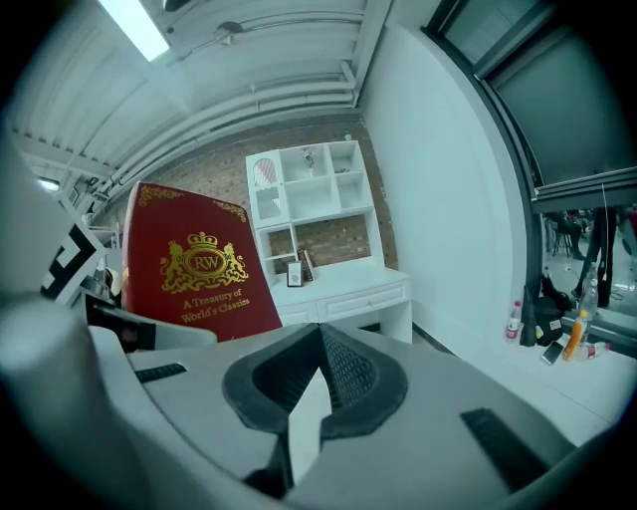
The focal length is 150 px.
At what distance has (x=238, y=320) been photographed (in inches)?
6.30

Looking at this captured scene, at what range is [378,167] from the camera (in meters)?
1.485

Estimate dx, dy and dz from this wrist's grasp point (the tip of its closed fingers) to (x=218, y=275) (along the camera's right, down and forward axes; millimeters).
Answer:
(-114, -25, 53)

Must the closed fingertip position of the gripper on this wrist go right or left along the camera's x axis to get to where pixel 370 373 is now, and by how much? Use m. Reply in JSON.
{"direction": "right", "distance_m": 0.029}

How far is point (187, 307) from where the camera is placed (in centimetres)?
11.9

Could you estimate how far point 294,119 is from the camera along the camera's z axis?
4.648ft

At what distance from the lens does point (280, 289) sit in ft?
3.758

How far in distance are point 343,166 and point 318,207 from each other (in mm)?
505

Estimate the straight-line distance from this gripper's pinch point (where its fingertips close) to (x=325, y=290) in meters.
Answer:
0.875

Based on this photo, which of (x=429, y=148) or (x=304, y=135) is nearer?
(x=429, y=148)

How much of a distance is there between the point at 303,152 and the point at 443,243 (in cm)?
134.3

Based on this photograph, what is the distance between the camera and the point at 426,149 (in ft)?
2.640

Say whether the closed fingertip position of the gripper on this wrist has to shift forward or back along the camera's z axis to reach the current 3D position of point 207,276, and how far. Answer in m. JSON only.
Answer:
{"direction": "forward", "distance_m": 0.042}

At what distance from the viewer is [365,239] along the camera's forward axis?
1.528 m

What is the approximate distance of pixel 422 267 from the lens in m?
1.167

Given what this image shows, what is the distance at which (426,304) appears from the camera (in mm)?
1158

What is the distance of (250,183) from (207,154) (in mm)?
1039

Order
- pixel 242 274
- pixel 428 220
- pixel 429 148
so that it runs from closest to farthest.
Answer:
1. pixel 242 274
2. pixel 429 148
3. pixel 428 220

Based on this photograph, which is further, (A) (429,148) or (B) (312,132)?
(B) (312,132)

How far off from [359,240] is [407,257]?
1.679 feet

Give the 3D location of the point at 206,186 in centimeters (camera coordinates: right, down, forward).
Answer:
(-130.7, -75.5, 142.1)

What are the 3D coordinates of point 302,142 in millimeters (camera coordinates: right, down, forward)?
(-192, -1196, 1435)

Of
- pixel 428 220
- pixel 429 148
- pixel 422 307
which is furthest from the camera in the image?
pixel 422 307

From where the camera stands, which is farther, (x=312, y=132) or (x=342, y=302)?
(x=312, y=132)

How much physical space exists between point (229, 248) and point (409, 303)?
1.078 m

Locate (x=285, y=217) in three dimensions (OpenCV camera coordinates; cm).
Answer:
(-27.4, -27.4, 116.3)

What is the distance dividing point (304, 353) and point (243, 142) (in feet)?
6.801
